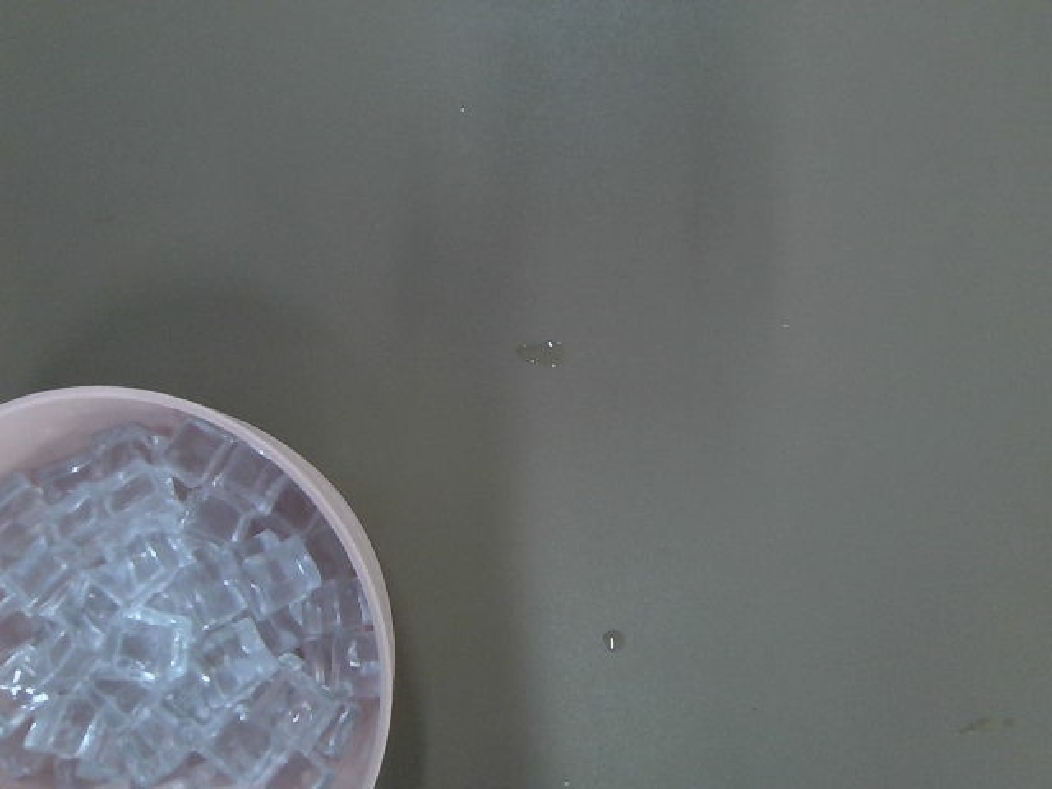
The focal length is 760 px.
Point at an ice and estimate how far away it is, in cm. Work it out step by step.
Location: (283, 574)
Endpoints: (247, 590), (311, 560)
Size in pixels = √((311 − 247)² + (590 − 560)²) = 71 px
True size ≈ 2.7 cm
Depth = focal length × true size ÷ size in pixels = 760 × 2.7 ÷ 71 = 28.9 cm
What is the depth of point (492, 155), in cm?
34.7
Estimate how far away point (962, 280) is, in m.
0.34
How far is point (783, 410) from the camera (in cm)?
34.2
